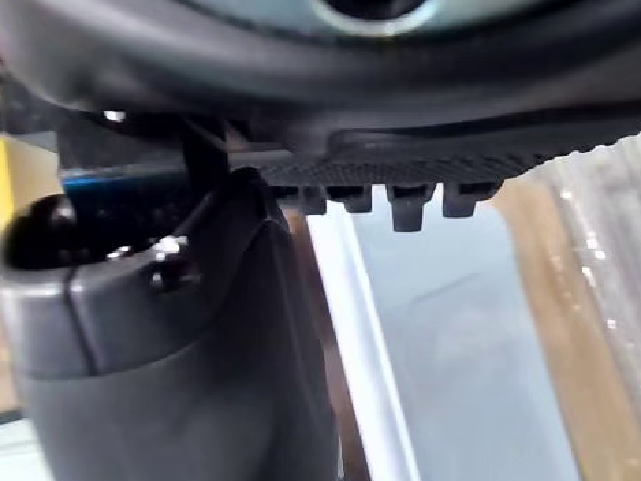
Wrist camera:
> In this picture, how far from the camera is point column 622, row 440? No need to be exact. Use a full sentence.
From where the picture was taken, point column 622, row 440 is about 642 millimetres away.
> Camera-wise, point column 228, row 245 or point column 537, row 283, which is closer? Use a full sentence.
Of point column 228, row 245 and point column 537, row 283, the shallower in depth is point column 228, row 245.
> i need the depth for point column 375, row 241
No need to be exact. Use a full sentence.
The z-distance from the camera to point column 375, row 241 is 294 millimetres.
